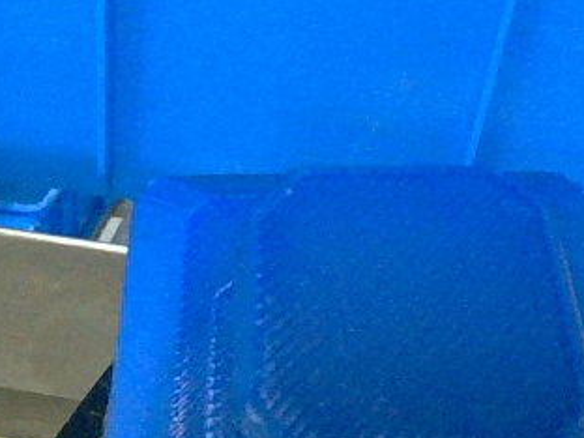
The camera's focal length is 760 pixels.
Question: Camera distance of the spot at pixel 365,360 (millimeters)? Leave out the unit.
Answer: 63

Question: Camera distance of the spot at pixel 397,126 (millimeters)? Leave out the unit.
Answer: 267

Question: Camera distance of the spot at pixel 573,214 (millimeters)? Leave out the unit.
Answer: 72

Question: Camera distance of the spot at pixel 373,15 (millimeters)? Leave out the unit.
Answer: 247

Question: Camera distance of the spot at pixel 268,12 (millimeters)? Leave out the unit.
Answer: 248

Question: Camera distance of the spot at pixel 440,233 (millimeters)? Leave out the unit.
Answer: 70

